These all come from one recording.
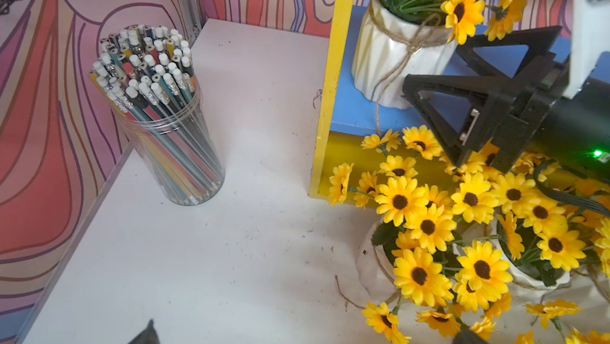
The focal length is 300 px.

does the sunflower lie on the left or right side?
Right.
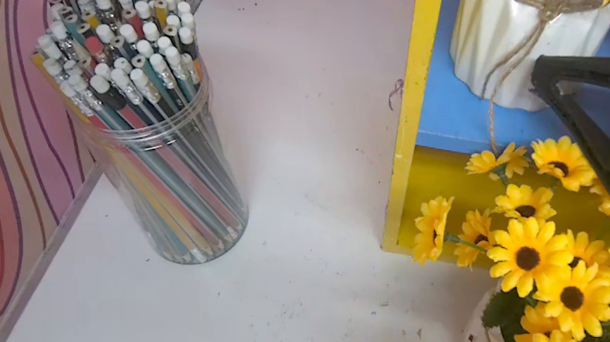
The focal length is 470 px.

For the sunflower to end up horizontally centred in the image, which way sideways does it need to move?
Left.
